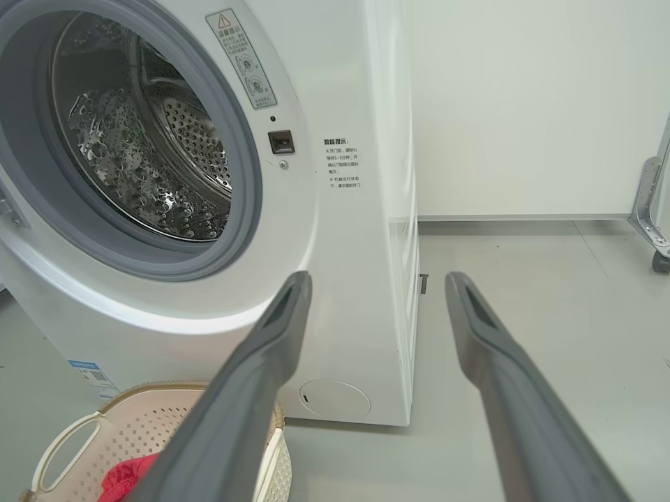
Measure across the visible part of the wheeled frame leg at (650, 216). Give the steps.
Physical span ≈ 23.6 cm
Edge pixels: (641, 174), (662, 272)
Span in the image = √((662 - 641)² + (272 - 174)²) = 100 px
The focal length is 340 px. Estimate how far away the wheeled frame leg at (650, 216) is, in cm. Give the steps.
Distance = focal length · physical span / span in the image = 340 · 23.6 / 100 = 80.2 cm
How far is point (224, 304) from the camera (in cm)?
42.9
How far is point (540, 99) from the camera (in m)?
0.723
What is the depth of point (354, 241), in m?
0.330
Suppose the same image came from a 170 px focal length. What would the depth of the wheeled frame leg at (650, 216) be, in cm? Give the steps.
Distance = focal length · physical span / span in the image = 170 · 23.6 / 100 = 40.1 cm
